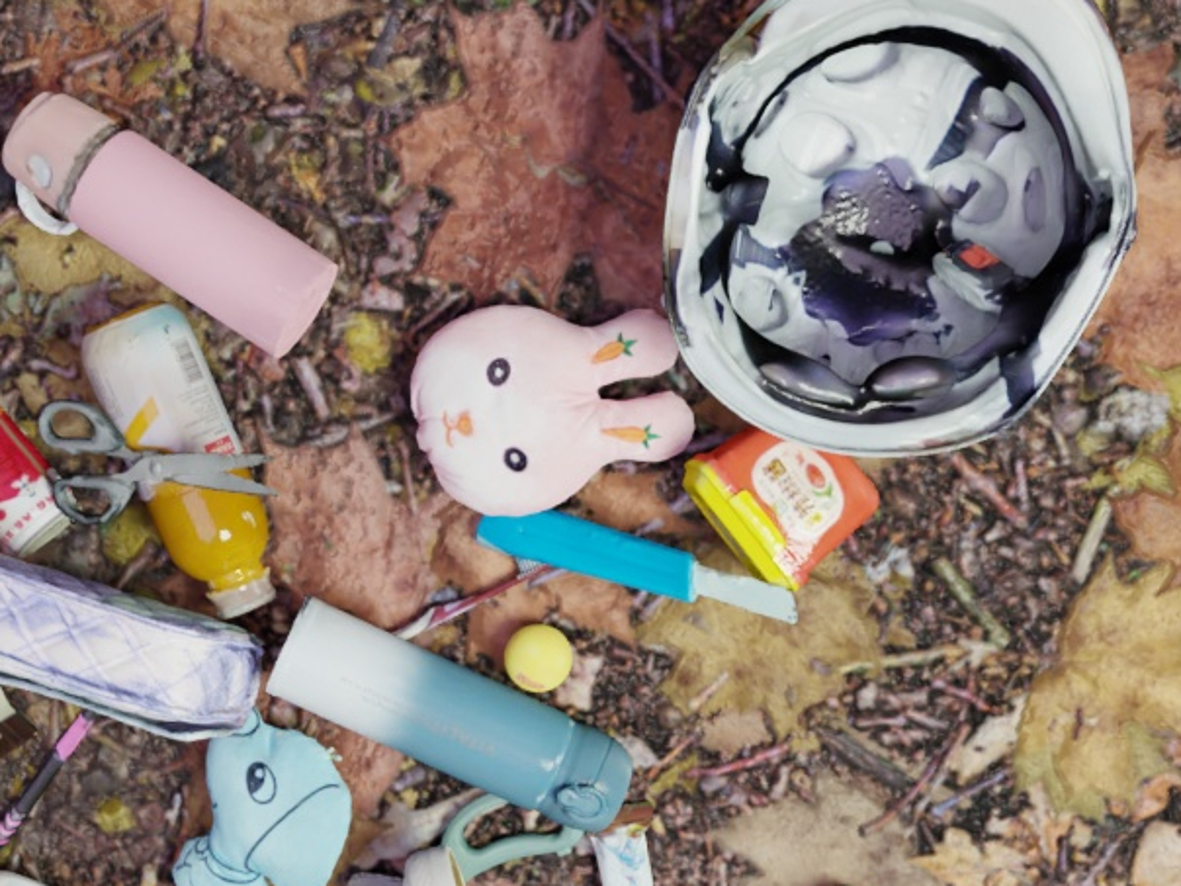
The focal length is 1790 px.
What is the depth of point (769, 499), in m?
0.968
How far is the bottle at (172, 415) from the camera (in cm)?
107.1
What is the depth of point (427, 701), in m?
1.028
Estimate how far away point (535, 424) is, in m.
1.006
